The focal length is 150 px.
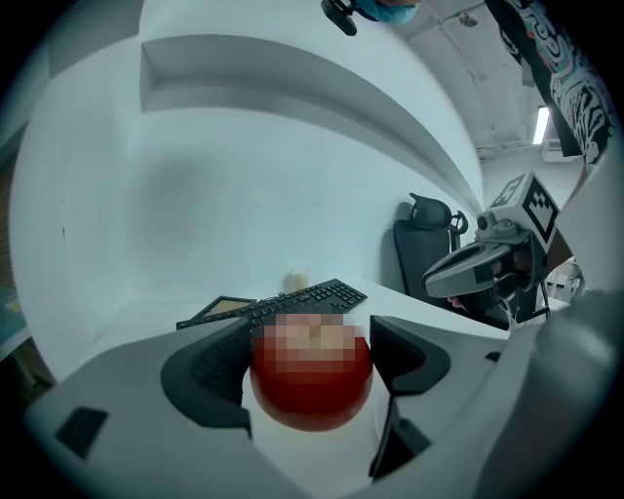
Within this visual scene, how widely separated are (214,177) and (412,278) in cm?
86.3

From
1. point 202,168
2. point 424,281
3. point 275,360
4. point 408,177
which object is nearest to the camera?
point 275,360

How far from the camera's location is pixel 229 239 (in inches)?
14.70

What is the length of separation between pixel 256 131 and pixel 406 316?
0.67 metres

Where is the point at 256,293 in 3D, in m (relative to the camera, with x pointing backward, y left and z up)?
(-0.423, 0.171, -0.139)

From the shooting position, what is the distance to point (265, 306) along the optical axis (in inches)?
12.28

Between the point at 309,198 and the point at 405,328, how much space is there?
0.45 m

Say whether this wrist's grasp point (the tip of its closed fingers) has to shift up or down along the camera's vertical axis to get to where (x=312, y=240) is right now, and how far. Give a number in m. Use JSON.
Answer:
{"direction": "up", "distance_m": 0.081}

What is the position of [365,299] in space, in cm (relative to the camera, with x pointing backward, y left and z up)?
(-41.0, -15.5, -15.2)

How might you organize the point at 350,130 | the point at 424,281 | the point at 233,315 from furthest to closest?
1. the point at 350,130
2. the point at 233,315
3. the point at 424,281

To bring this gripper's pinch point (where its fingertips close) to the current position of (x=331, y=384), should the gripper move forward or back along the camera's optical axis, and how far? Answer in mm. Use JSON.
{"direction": "back", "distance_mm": 50}

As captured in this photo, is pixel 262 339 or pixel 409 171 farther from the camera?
pixel 409 171

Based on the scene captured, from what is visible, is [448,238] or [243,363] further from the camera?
[448,238]

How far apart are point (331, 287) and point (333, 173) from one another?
0.39 m

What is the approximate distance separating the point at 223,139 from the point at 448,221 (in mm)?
1117

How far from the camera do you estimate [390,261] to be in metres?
0.69

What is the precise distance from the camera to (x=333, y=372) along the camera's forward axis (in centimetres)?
6.5

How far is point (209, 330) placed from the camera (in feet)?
0.22

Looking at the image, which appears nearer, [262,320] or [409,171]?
[262,320]

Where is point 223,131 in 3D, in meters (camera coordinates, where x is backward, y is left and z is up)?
(-0.317, 0.255, 0.338)

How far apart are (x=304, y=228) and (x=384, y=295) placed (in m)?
0.34

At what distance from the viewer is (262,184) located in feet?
1.29

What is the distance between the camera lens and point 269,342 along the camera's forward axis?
8.1 cm

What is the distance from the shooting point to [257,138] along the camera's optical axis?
0.36 meters

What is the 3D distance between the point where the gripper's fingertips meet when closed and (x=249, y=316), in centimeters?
22.6

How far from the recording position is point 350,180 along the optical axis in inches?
20.60

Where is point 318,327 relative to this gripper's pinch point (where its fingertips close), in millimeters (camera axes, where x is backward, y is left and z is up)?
(20, 4, 1)
